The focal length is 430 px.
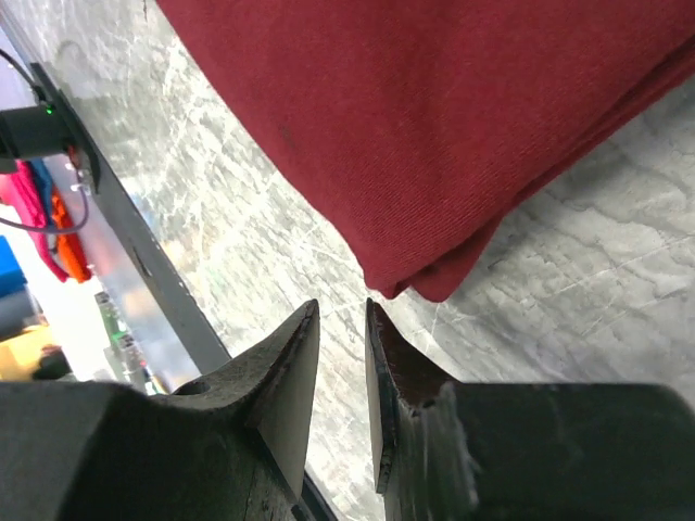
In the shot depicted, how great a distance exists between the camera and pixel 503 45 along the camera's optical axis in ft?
0.275

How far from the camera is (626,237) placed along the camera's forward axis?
10.4cm

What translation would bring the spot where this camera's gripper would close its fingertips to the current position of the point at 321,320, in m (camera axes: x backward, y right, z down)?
(-0.088, -0.014, 0.016)

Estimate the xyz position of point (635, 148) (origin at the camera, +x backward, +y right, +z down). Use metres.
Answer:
(-0.096, 0.063, -0.025)

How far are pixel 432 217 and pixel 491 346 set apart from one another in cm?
6.4

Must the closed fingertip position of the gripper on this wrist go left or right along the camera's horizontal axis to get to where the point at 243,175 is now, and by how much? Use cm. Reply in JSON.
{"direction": "left", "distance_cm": 5.9}

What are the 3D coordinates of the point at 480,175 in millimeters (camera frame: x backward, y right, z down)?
(-95, 28, -18)

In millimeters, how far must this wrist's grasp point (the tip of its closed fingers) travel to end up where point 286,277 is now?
108

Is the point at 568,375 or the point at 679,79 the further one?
the point at 568,375

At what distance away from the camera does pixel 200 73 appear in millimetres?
238

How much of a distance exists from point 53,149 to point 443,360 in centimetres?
58.7

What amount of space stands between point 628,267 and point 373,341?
6.8cm

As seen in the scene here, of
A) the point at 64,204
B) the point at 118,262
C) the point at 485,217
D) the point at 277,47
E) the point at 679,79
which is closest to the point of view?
the point at 679,79

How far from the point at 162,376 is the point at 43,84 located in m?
0.488

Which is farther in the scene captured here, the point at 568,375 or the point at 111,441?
the point at 568,375

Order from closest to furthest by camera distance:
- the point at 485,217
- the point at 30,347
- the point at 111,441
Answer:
the point at 111,441 < the point at 485,217 < the point at 30,347

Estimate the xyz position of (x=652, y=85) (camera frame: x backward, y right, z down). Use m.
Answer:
(-0.076, 0.053, -0.031)

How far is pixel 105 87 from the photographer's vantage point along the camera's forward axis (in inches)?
15.09

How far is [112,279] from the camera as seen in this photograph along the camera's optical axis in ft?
2.546

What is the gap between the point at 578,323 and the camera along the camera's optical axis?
0.123 metres

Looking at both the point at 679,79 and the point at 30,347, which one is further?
the point at 30,347

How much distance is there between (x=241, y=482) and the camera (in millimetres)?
65

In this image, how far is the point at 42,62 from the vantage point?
0.552 meters

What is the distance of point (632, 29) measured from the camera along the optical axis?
0.224 feet

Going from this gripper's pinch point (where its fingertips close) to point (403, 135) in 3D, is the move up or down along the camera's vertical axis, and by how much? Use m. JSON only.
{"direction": "up", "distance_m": 0.049}

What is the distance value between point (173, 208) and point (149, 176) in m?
0.046

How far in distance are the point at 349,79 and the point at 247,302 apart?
0.232 m
